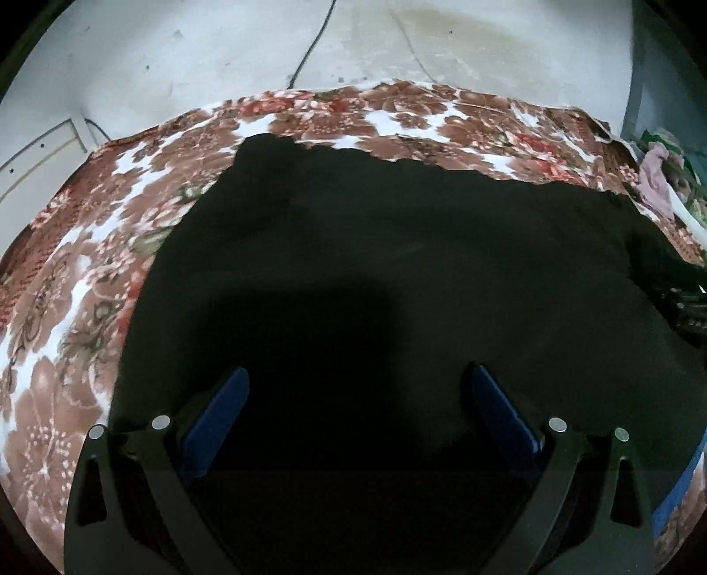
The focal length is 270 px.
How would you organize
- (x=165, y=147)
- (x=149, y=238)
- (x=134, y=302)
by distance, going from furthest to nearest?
1. (x=165, y=147)
2. (x=149, y=238)
3. (x=134, y=302)

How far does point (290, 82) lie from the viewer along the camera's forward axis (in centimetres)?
55.8

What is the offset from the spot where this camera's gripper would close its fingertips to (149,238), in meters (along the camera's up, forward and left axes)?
(0.091, 0.088, 0.219)

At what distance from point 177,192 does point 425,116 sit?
515 millimetres

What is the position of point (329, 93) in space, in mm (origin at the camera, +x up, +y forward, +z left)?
(508, 562, 74)

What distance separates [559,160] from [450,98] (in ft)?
1.064

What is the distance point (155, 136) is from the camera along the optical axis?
1.527ft

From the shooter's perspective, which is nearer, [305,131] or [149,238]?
[149,238]

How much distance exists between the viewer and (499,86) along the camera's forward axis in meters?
0.579

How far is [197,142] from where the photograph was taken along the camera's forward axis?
0.422 meters

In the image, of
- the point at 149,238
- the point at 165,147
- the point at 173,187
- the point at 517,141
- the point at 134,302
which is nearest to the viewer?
the point at 134,302

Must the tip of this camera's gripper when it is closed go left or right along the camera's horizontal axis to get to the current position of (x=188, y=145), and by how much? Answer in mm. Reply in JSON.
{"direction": "left", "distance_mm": 349}

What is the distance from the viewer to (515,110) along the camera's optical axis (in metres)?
0.553

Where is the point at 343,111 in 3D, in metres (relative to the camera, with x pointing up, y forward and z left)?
(0.391, 0.497, 0.031)

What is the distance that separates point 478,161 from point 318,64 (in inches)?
20.53

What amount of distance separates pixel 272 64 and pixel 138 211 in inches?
22.11

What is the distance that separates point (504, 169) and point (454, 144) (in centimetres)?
11.7

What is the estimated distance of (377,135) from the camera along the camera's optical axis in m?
0.429

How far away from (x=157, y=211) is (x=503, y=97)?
87.0cm

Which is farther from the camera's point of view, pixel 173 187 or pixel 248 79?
pixel 248 79

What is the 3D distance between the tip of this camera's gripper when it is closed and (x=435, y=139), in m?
0.473

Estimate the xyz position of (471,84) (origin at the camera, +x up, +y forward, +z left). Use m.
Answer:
(0.620, 0.583, -0.339)

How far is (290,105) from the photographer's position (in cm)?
50.1

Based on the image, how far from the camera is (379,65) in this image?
54.9 cm

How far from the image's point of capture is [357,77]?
0.572 m
